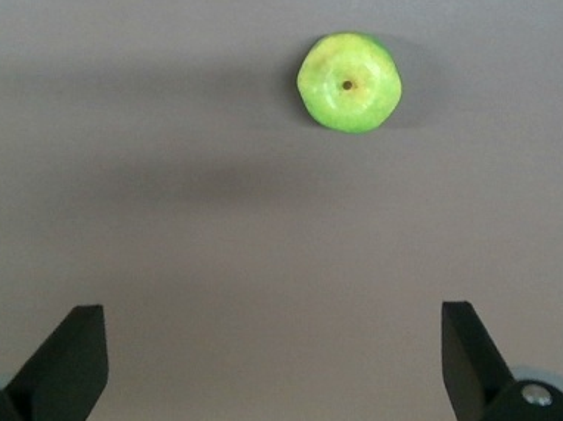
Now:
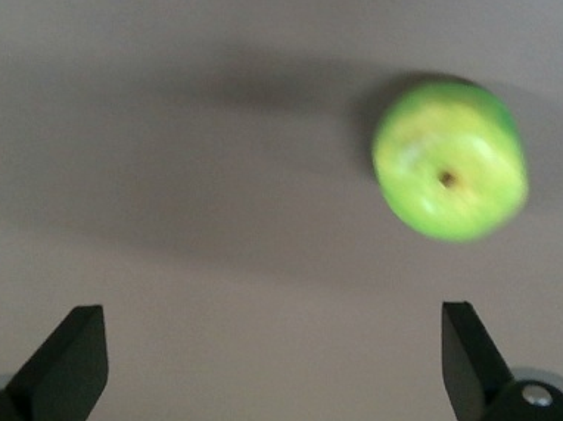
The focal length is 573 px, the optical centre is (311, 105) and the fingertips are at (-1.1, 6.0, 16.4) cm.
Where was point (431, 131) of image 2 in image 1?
[331, 53]
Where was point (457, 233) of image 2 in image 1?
[361, 122]
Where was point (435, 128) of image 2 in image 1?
[334, 51]
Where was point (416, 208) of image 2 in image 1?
[330, 109]
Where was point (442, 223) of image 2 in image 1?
[349, 115]
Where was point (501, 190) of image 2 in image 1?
[384, 83]
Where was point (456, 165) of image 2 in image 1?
[351, 72]
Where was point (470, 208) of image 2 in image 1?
[365, 100]
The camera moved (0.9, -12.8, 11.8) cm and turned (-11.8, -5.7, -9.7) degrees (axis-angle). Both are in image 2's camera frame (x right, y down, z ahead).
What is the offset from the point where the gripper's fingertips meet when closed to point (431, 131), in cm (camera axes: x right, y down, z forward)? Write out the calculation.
Match in image 1: (331, 53)
Lens distortion: small
Corrected for the turn = (331, 53) rotated by (11.8, 5.7, 9.7) degrees = (410, -61)
Parallax in y = -61 - 131 = -192 px
Pixels from centre = -61 - 105 = -166 px
Depth = (focal length × move down - pixels from centre × move ahead) / parallax = (573 × (-12.8) - (-166) × 11.8) / (-192) = (-7334.4 - (-1958.8)) / (-192) = -5375.6 / (-192) = 28.0 cm
Right of the camera = (x - centre x) × depth / focal length = (431 - 311) × 28.0 / 573 = 5.9 cm
Down from the camera = (y - centre y) × depth / focal length = (131 - 105) × 28.0 / 573 = 1.3 cm
From the fingertips = (right, down, depth) - fingertips = (5.9, 1.3, 28.0) - (-1.1, 6.0, 16.4) = (7.0, -4.7, 11.6) cm
Between the fingers? no
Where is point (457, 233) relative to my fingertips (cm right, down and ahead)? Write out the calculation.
Match in image 1: (361, 122)
Lens distortion: small
Corrected for the turn = (361, 122) rotated by (11.8, 5.7, 9.7) degrees = (427, 16)
Parallax in y = 16 - 233 = -217 px
Pixels from centre = 16 - 105 = -89 px
Depth = (focal length × move down - pixels from centre × move ahead) / parallax = (573 × (-12.8) - (-89) × 11.8) / (-217) = (-7334.4 - (-1050.2)) / (-217) = -6284.2 / (-217) = 29.0 cm
Right of the camera = (x - centre x) × depth / focal length = (457 - 311) × 29.0 / 573 = 7.4 cm
Down from the camera = (y - centre y) × depth / focal length = (233 - 105) × 29.0 / 573 = 6.5 cm
From the fingertips = (right, down, depth) - fingertips = (7.4, 6.5, 29.0) - (-1.1, 6.0, 16.4) = (8.5, 0.5, 12.6) cm
Between the fingers? no
